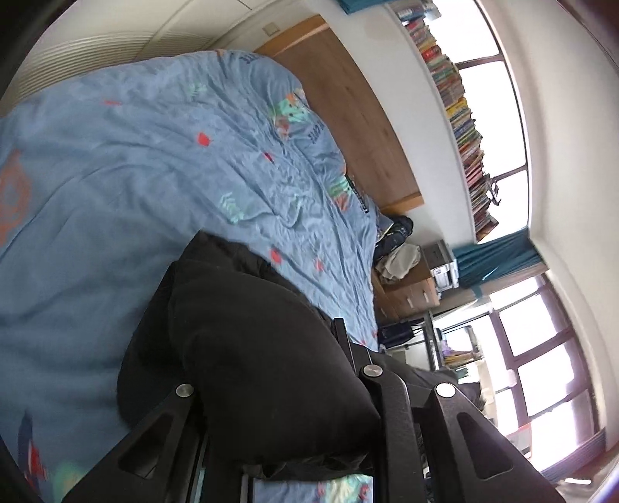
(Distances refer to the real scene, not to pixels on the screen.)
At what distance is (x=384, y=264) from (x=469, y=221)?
3.245 ft

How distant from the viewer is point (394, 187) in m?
1.684

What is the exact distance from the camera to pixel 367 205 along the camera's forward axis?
5.069 feet

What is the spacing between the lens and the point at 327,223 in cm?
103.1

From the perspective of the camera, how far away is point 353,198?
1366 mm

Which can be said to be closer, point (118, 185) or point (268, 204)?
point (118, 185)

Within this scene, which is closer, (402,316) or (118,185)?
(118,185)

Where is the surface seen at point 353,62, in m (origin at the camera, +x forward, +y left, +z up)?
(1.085, -0.259, 1.270)

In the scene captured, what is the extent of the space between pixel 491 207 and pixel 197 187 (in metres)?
2.470

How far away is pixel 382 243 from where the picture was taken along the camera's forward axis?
182.9cm

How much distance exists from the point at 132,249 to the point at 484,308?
289.6cm

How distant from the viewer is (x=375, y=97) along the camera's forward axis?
4.081ft

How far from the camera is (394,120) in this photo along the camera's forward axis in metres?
1.361

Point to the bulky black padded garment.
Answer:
[248, 329]

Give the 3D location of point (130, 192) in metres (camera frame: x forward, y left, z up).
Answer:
(0.276, 0.282, 0.109)

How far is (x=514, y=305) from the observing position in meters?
1.947

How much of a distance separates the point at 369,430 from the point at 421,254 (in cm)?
222.6

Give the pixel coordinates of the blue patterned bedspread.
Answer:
(116, 174)

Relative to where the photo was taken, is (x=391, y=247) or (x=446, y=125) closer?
(x=446, y=125)
